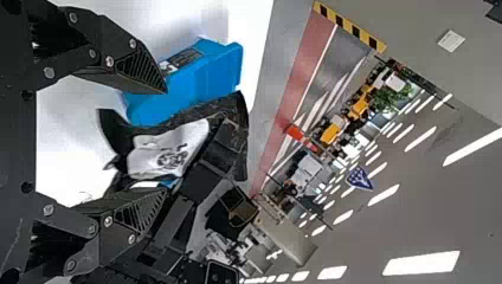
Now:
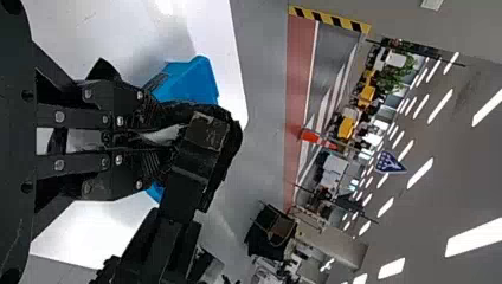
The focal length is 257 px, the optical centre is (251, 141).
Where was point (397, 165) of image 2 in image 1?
[366, 182]
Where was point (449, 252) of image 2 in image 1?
[387, 271]
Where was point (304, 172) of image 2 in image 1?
[279, 164]
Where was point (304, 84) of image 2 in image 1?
[305, 82]
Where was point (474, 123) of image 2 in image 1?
[444, 164]
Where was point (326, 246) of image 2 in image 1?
[278, 238]
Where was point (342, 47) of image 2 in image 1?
[351, 56]
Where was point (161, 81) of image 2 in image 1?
[192, 57]
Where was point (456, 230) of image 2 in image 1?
[401, 252]
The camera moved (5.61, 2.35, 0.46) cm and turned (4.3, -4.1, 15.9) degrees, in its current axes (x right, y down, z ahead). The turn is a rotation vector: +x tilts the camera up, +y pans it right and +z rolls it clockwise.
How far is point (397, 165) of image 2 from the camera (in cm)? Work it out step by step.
In image 1: (366, 182)
Lens distortion: small
Without the rotation = (366, 182) rotated by (-4.3, 4.1, -15.9) degrees = (400, 166)
Shift in x = 400 − 397 = 3 px, too small to triangulate
Depth ≈ 482.4 cm
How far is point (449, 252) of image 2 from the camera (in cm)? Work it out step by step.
In image 1: (387, 271)
Lens distortion: small
Without the rotation = (387, 271) rotated by (-4.3, 4.1, -15.9) degrees = (454, 254)
Shift in x = 454 − 449 = 5 px, too small to triangulate
Depth ≈ 320.3 cm
